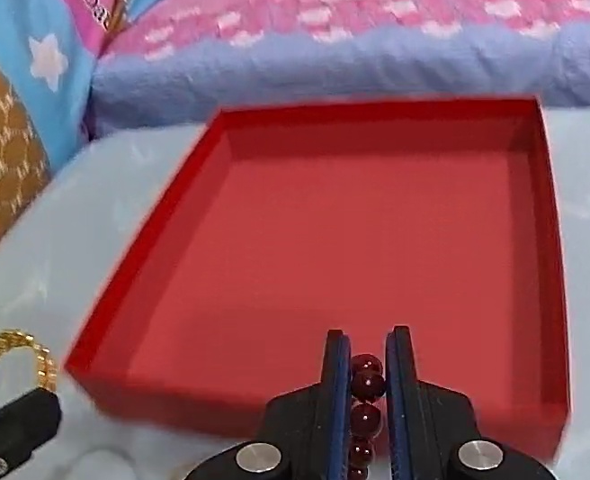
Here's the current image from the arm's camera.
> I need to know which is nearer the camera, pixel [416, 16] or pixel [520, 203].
pixel [520, 203]
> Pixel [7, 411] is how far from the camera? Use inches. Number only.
6.1
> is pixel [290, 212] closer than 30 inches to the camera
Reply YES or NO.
YES
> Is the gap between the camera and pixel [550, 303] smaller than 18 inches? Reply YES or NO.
YES
